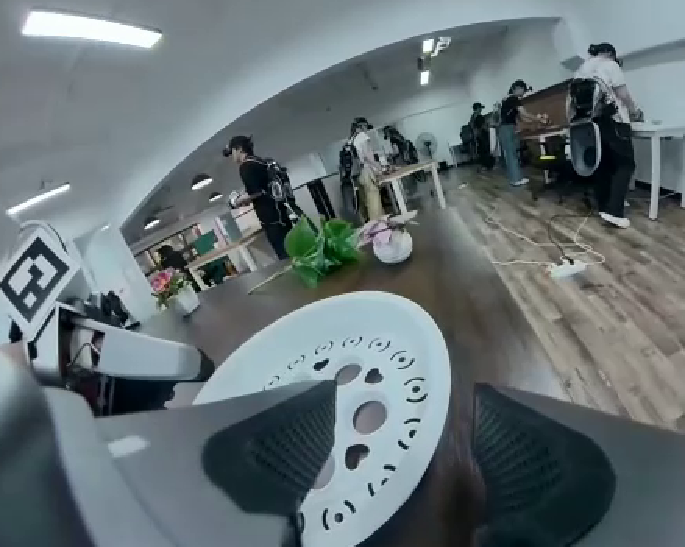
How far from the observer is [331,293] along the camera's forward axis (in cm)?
35.9

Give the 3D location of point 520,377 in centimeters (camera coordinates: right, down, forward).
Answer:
(11.4, 7.2, 12.0)

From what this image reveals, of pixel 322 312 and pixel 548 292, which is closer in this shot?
pixel 322 312

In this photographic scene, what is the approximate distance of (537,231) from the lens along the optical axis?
1.50 metres

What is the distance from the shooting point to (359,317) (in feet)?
0.61

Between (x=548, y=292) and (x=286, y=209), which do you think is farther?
(x=286, y=209)

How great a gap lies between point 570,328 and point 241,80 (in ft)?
12.75

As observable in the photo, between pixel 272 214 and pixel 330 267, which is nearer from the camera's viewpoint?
pixel 330 267

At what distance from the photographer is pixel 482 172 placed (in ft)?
14.39

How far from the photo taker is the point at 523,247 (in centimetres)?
141.8

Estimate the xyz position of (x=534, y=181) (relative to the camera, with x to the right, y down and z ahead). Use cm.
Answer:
(274.2, -140.0, 257.4)

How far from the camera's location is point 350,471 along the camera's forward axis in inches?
4.90

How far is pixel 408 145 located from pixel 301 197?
232.9 cm

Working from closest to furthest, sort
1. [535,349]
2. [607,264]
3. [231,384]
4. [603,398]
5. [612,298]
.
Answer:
[535,349], [231,384], [603,398], [612,298], [607,264]

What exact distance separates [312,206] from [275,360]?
9.409ft

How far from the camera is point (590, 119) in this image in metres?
0.87

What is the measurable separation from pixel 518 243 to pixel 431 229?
161.0 cm

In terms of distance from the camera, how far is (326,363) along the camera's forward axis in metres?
0.17

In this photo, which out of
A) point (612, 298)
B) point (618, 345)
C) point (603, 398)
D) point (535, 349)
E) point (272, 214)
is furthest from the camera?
point (272, 214)

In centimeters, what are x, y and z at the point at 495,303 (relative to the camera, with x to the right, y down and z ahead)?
(14.1, 2.9, 18.8)

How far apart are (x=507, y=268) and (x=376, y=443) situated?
158.9 cm

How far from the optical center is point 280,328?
20.2 centimetres

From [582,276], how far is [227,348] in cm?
160.0
